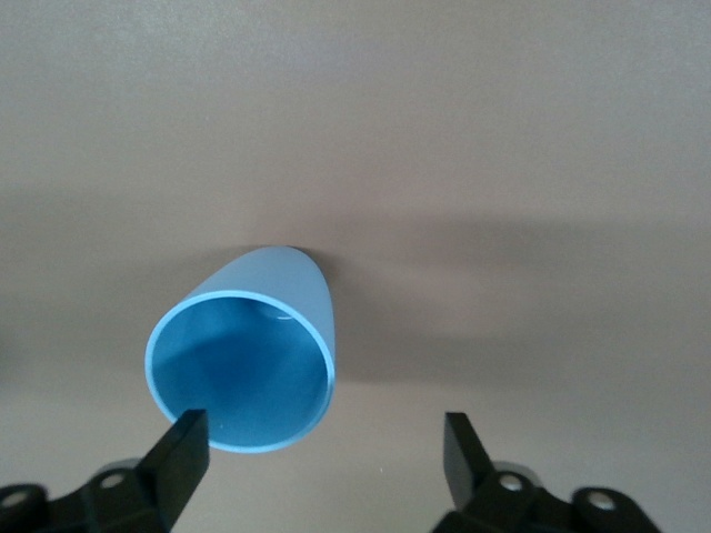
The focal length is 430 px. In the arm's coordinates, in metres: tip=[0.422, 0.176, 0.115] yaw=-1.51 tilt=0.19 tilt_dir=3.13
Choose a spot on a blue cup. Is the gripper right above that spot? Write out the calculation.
Blue cup: at (242, 352)
Where the gripper would land: (331, 404)
Gap right in the picture ≈ -0.054 m
Gap up in the picture ≈ -0.009 m, after correcting for the viewing angle (in raw pixels, the point is above the landing spot)
Picture right, in the arm's axes = (cos(yaw), sin(yaw)) = (cos(-1.51), sin(-1.51)) = (0.061, -0.998)
Picture up, in the arm's axes = (-sin(yaw), cos(yaw)) = (0.998, 0.061)
Move = gap right × picture right + gap up × picture up = -0.054 × (0.061, -0.998) + (-0.009) × (0.998, 0.061) = (-0.012, 0.053) m
Target = tip + move = (0.422, 0.176) + (-0.012, 0.053) = (0.410, 0.229) m
Distance to move = √((-0.012)² + 0.053²) = 0.054 m
Lined up (within 0.02 m)? 0.054 ≥ 0.02, so no
